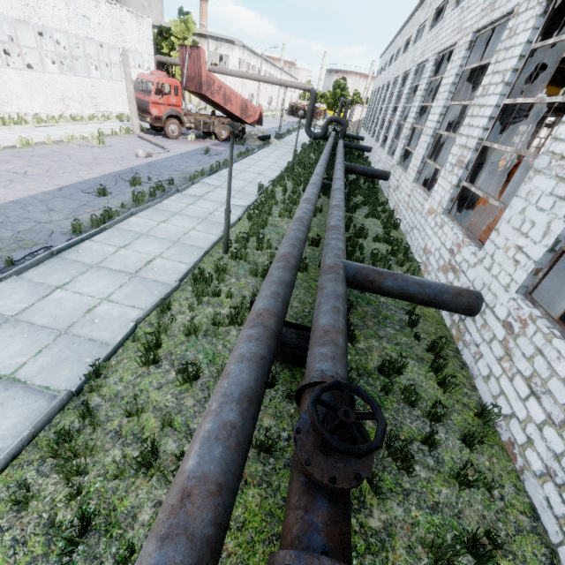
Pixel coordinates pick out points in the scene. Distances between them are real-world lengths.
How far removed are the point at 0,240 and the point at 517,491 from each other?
1133 cm

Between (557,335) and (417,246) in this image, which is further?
(417,246)

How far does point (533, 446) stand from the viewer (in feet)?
13.3

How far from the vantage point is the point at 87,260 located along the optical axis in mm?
6805

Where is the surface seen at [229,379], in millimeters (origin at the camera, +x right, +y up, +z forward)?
(-603, -1109, 3242)

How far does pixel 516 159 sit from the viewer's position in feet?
113

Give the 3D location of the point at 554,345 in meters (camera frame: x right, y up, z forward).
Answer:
(3.94, -0.91, 4.09)

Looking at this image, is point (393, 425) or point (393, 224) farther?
point (393, 224)

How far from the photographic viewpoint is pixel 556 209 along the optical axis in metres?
4.62

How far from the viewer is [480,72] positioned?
1078 centimetres

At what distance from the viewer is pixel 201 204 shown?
1111 cm

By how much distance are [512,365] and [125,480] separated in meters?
5.96

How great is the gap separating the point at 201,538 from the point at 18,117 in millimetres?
25289

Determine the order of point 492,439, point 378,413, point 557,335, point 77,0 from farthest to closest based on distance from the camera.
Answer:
point 77,0, point 492,439, point 557,335, point 378,413

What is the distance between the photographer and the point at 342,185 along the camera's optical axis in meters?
12.1

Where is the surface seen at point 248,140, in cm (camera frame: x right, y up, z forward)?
(-309, 1290, 2572)

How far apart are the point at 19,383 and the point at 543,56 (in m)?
12.9

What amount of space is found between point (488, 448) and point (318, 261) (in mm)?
5771

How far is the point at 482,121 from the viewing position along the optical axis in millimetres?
7707

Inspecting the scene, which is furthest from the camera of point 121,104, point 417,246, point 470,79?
point 121,104

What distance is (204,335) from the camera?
17.8 ft

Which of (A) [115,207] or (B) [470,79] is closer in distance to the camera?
(A) [115,207]

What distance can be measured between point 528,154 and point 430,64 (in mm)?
12148
